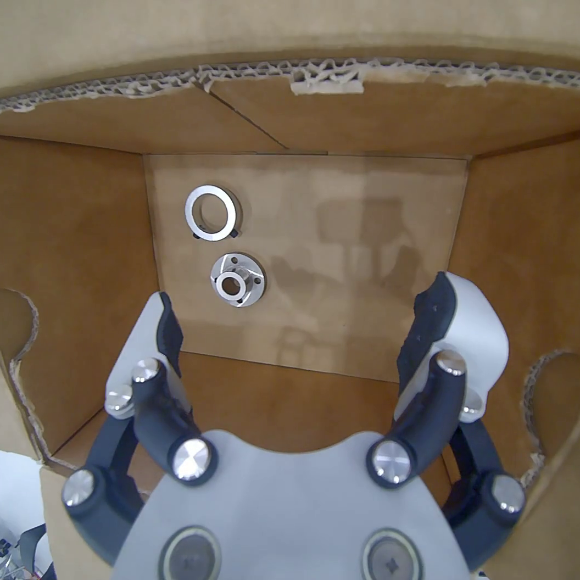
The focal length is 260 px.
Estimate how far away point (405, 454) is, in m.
0.056
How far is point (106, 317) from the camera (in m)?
0.222
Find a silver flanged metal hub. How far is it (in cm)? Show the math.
Pixel: (251, 274)
Opposite edges: (218, 259), (259, 299)
Apparent size = √((259 − 218)² + (299 − 259)²) = 57 px
Real size ≈ 5.6 cm
Distance = focal length × real size / apparent size = 260 × 5.6 / 57 = 25.5 cm
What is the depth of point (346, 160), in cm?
21.3
